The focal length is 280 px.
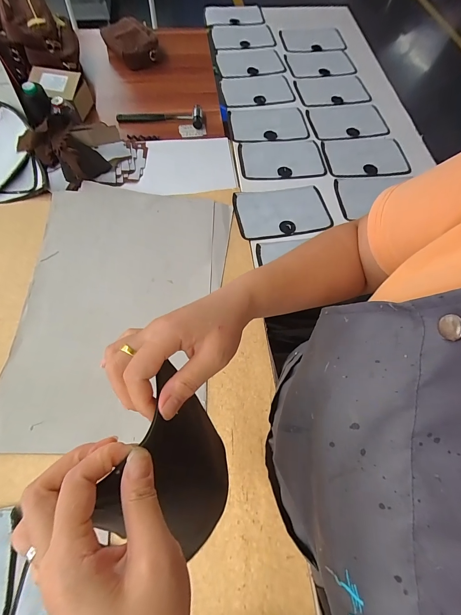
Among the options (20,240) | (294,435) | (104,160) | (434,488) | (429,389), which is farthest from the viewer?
(104,160)

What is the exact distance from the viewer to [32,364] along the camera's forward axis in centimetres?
51.8

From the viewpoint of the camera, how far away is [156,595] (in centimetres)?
12.9

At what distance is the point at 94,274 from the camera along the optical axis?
599 mm

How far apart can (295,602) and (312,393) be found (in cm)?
36.9

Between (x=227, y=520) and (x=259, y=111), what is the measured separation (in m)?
0.972

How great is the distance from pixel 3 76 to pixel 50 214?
0.314m

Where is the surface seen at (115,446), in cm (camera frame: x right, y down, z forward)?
(-7.0, 8.4, 17.2)

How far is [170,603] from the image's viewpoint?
131 mm

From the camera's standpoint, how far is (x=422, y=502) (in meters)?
0.141

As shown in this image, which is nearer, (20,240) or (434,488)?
(434,488)

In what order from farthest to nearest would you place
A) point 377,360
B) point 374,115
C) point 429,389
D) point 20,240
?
point 374,115 > point 20,240 > point 377,360 > point 429,389

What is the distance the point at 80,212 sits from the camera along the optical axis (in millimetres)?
633

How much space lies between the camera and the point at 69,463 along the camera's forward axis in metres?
0.166

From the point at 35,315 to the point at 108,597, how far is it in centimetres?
55.2

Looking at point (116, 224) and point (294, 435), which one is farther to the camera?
point (116, 224)

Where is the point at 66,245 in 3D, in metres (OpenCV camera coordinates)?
(-0.353, -0.133, 0.611)

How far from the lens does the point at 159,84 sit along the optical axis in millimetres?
889

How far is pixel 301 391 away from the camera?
0.841 ft

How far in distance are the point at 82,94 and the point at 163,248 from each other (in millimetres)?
536

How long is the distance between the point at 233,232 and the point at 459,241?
509mm

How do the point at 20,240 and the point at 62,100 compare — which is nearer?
the point at 20,240

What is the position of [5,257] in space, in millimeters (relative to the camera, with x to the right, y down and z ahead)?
(-470, -104, 592)
